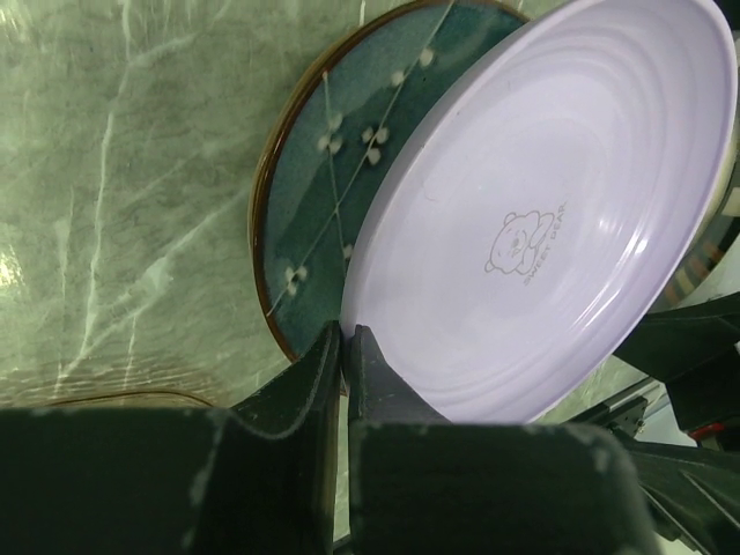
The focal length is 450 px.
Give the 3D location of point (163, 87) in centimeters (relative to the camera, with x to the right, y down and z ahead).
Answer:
(-8.9, -8.4, 19.4)

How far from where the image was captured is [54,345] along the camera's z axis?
0.209m

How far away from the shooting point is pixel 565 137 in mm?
170

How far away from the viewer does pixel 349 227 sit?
227 millimetres

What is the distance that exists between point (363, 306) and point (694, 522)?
21.0 centimetres

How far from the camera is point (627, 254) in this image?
0.759ft

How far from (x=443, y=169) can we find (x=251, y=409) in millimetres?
99

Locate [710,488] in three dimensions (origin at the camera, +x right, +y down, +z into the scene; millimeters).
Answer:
(160, 97, 209)

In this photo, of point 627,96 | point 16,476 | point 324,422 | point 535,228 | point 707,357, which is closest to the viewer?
point 16,476

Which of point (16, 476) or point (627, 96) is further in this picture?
point (627, 96)

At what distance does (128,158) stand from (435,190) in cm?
13.8

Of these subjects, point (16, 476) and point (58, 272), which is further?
point (58, 272)

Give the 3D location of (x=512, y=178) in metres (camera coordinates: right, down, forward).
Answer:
(0.054, -0.038, 0.169)

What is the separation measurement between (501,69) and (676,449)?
7.74 inches

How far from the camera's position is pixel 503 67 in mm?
130

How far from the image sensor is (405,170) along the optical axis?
0.121 metres

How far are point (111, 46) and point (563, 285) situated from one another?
0.229 m

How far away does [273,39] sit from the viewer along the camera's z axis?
21.1 cm

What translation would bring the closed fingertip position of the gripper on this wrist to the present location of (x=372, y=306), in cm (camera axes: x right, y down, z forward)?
(0.7, -0.9, 0.6)

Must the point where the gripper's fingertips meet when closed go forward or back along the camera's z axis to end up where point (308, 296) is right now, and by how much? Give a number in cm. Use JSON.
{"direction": "forward", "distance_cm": 7.0}

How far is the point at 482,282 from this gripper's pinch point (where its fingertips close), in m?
0.073

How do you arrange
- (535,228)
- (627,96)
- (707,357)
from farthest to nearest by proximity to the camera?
(707,357) > (535,228) > (627,96)

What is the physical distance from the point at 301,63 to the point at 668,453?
0.846 feet

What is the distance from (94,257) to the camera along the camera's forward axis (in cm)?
20.4

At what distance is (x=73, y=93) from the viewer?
0.587ft

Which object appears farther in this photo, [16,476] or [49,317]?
[49,317]

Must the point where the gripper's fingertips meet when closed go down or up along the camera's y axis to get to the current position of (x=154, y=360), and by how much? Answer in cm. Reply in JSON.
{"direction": "down", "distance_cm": 2.4}
